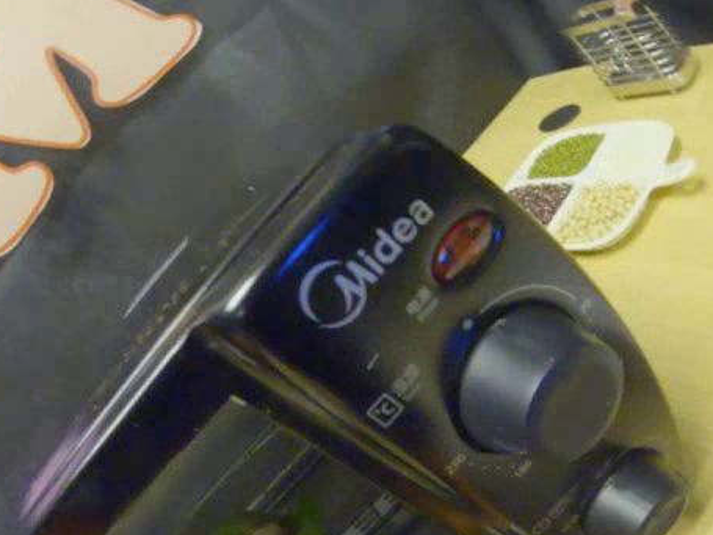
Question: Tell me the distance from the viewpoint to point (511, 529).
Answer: 11.5 cm

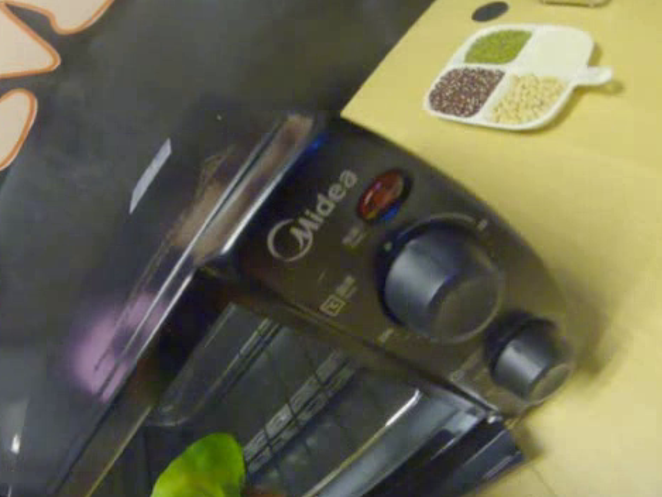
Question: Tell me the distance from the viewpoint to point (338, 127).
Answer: 12.6 cm

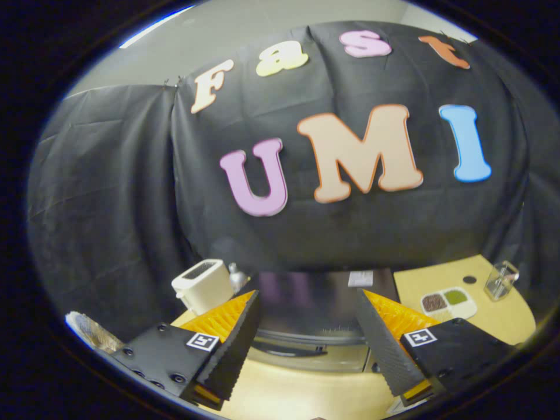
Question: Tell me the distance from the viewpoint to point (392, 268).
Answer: 56.9 cm

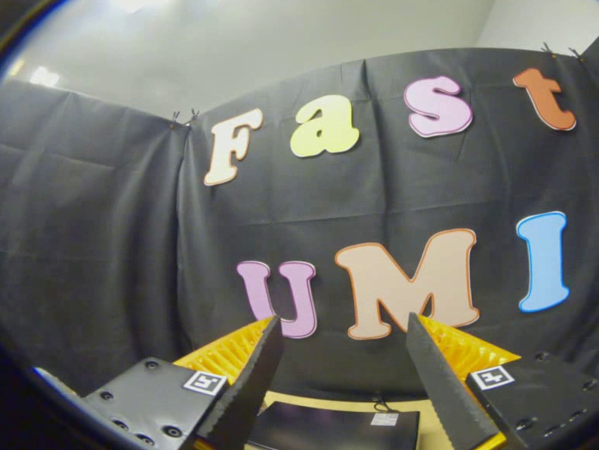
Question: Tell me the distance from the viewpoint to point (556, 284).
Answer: 38.2 cm

